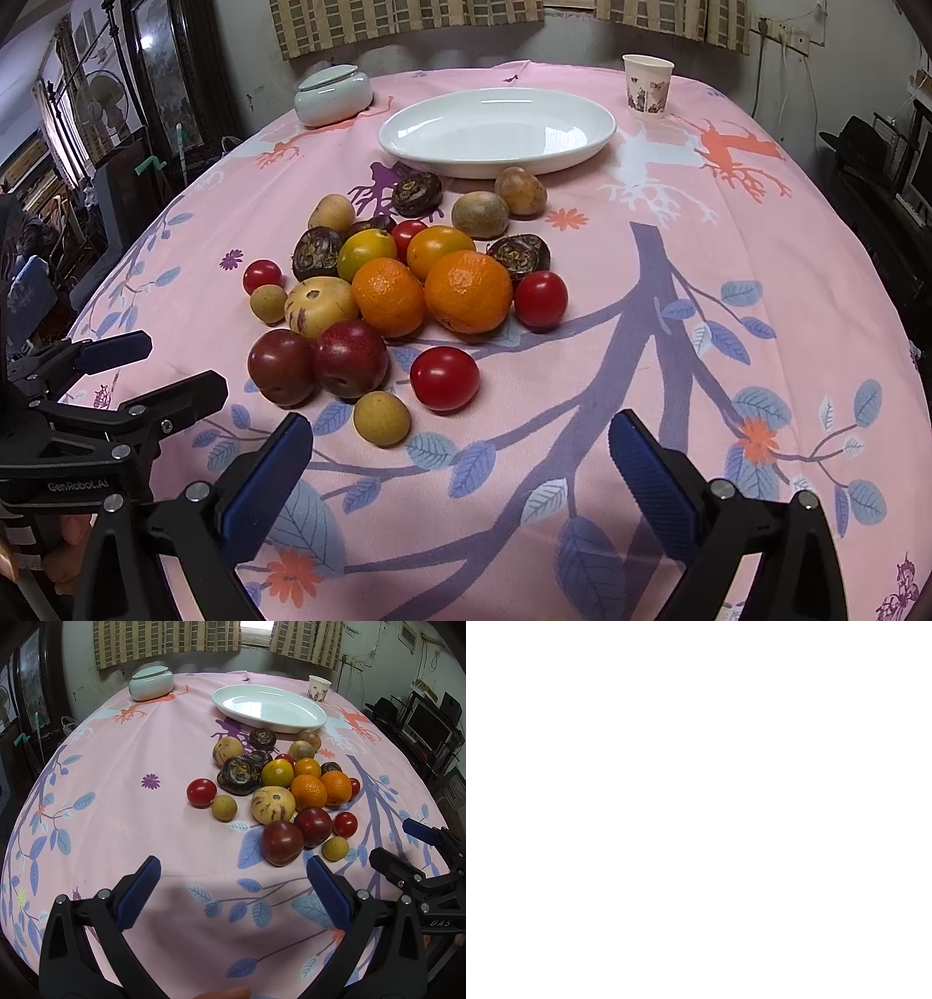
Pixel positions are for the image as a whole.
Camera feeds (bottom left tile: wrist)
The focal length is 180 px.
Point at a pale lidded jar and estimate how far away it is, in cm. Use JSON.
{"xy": [152, 683], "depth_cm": 36.3}
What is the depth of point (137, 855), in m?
0.153
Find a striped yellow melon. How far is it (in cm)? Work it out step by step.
Location: (273, 804)
Endpoints: (250, 805), (295, 805)
Apparent size = 295 − 250 = 45 px
Physical size ≈ 4.5 cm
Depth = focal length × physical size ÷ apparent size = 180 × 4.5 ÷ 45 = 18.0 cm
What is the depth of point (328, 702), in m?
0.461
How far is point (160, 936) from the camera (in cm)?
10.8
